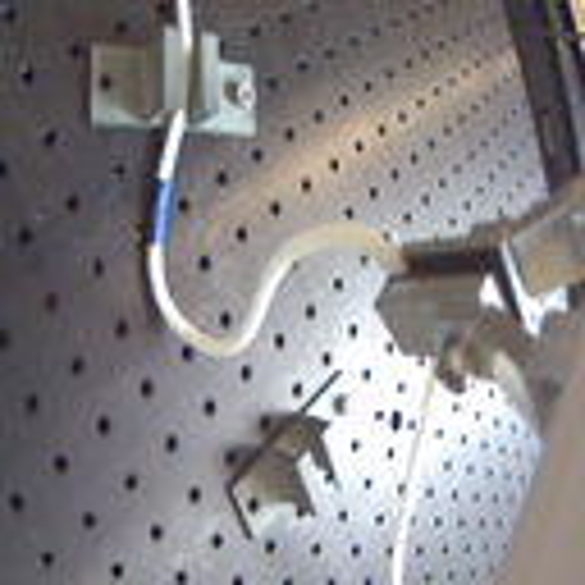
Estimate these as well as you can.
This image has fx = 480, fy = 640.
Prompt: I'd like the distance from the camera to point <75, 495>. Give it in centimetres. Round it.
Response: 20

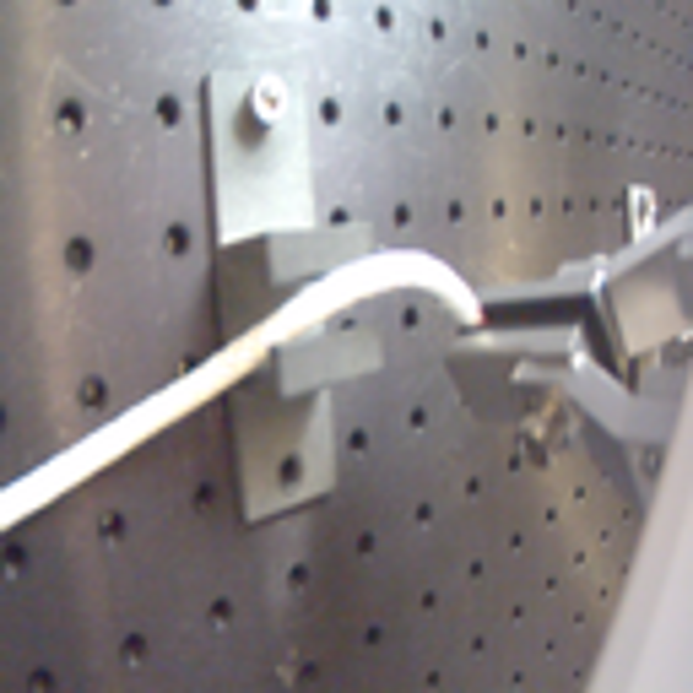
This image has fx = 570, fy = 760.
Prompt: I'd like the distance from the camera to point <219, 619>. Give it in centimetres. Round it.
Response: 15

